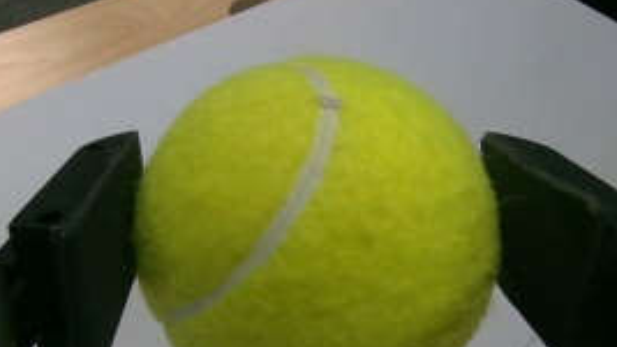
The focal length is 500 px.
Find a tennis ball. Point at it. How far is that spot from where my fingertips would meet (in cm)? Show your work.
Where the fingertips would meet: pixel (299, 188), depth ≈ 10.8 cm
Tennis ball: pixel (315, 223), depth ≈ 6.1 cm
Ahead = object depth - fingertip depth = 6.1 - 10.8 = -4.7 cm
Right of the fingertips ≈ 0.0 cm
Down from the fingertips ≈ 0.6 cm
Distance = sqrt(ahead^2 + right^2 + down^2) = sqrt((-4.7)^2 + 0.0^2 + 0.6^2) = 4.7 cm
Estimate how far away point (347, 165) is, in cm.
6.3
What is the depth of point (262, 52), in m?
0.369
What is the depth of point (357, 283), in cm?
6.4
